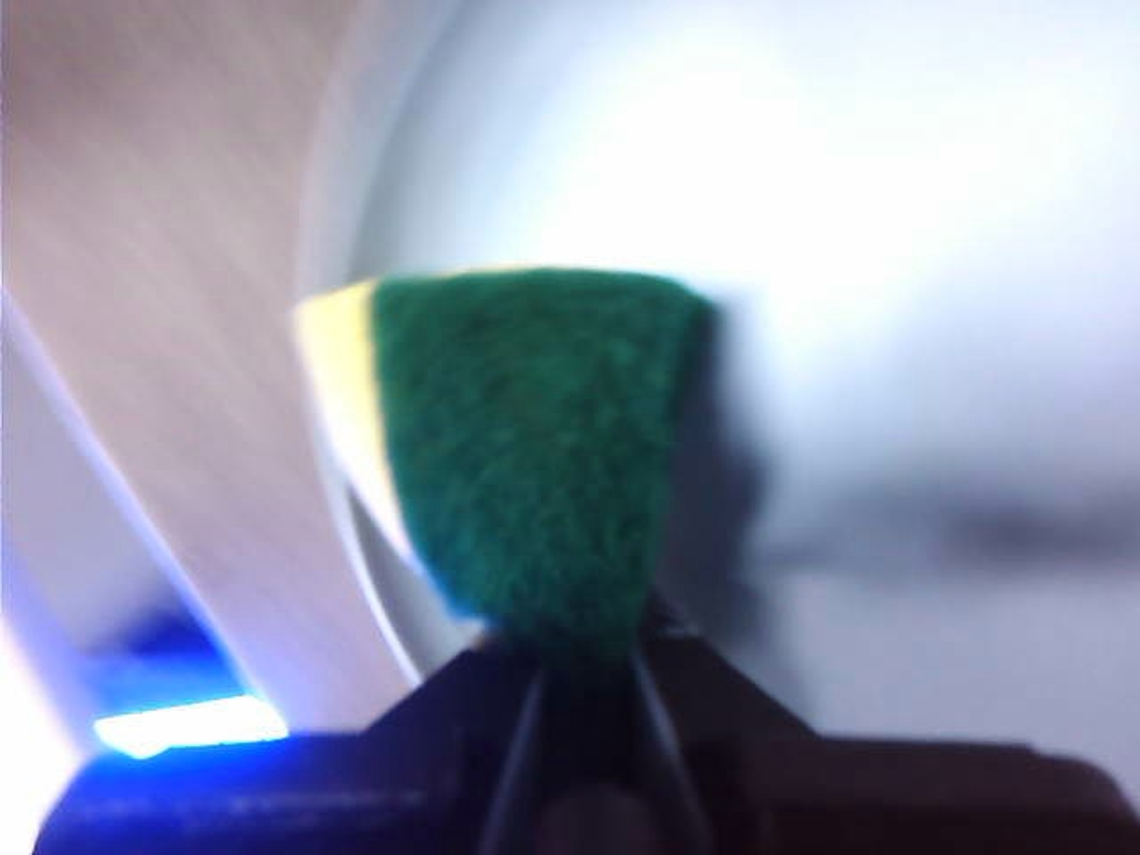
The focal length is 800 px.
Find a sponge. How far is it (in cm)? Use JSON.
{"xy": [501, 405], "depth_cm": 10.8}
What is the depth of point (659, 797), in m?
0.082
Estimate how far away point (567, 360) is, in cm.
11.1
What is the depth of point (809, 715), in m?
0.180
